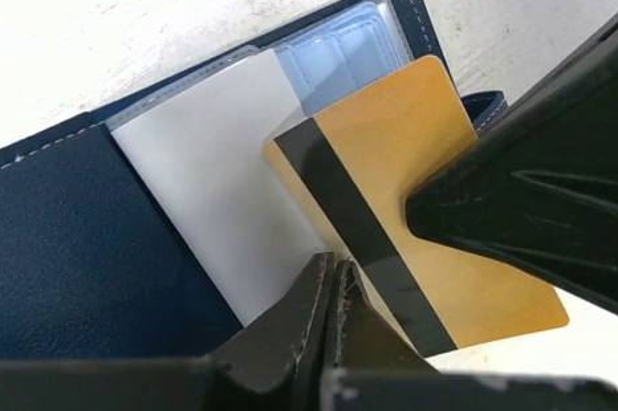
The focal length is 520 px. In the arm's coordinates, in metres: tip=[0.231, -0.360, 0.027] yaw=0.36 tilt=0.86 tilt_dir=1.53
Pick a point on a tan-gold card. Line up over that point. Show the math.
Tan-gold card: pixel (352, 161)
Spot straight below the gripper: (324, 264)
Offset right in the image ≈ 0.000 m
Offset up in the image ≈ 0.031 m
Image right, in the arm's axes = (cos(yaw), sin(yaw)) = (cos(0.36), sin(0.36)) = (0.936, 0.352)
Image up, in the arm's axes = (-sin(yaw), cos(yaw)) = (-0.352, 0.936)
Move = offset right × image right + offset up × image up = 0.000 × (0.936, 0.352) + 0.031 × (-0.352, 0.936) = (-0.011, 0.029) m
New position = tip + move = (0.231, -0.360) + (-0.011, 0.029) = (0.220, -0.331) m
Distance to move = √((-0.011)² + 0.029²) = 0.031 m
Lined up before moving (within 0.02 m)? 0.031 ≥ 0.02, so no
